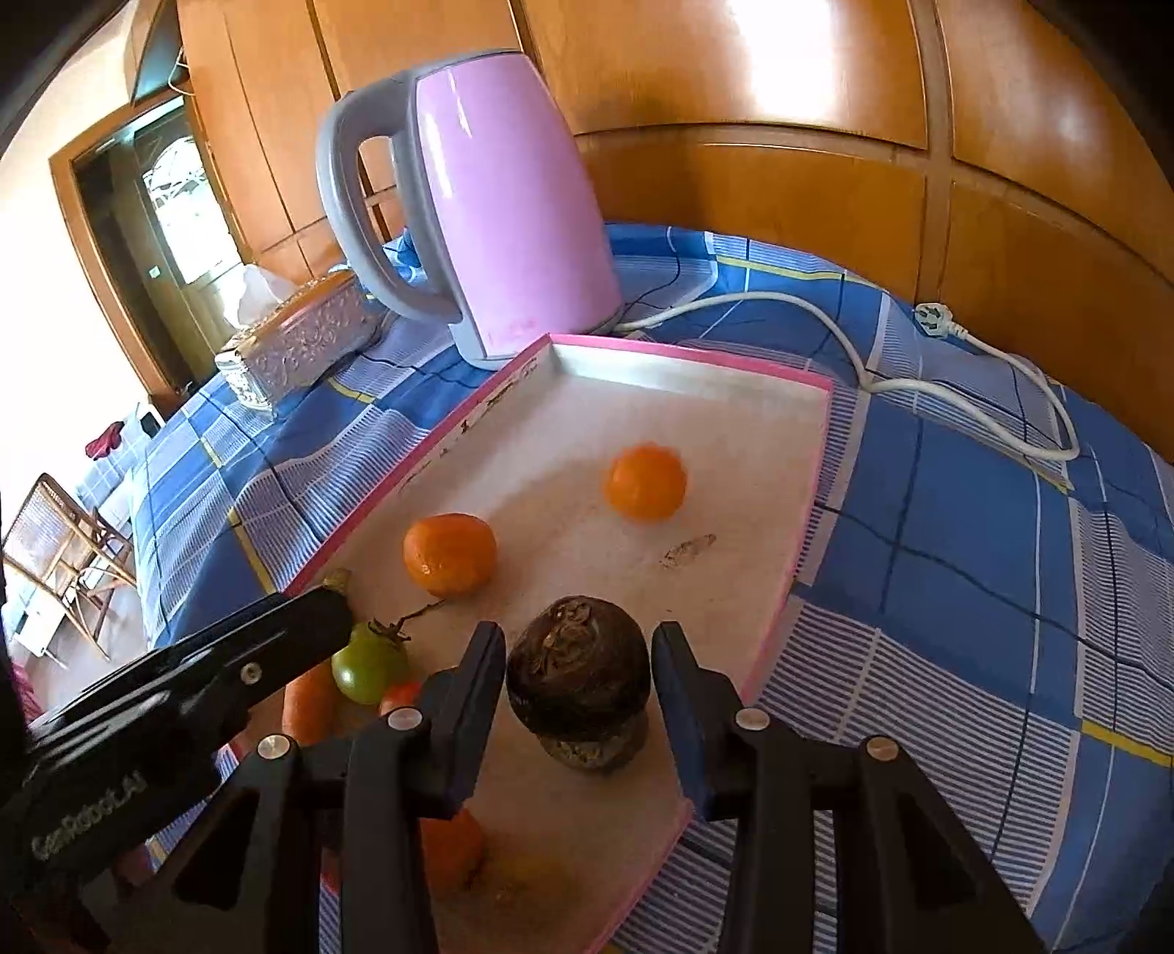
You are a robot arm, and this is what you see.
To move the view from the green tomato near (373, 660) over to the dark round fruit near (577, 671), should the frame pan left or right? right
Starting at the camera, which would the arm touch after the shorter straight move, the pink kettle or the green tomato near (373, 660)? the green tomato
With zero at the image's left edge, would a horizontal ruler reading at the dark round fruit near (577, 671) exceed one at the green tomato near (373, 660)? yes
Would the left-right distance between the pink kettle and the carrot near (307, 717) start shrinking if the pink kettle rolled toward the left of the picture? yes
If an ultrasonic sensor beside the lens pinged both, which echo would return first: the green tomato near (373, 660) or the pink kettle? the green tomato
If the image is covered over from the bottom upward, is the carrot hidden before the pink kettle? yes
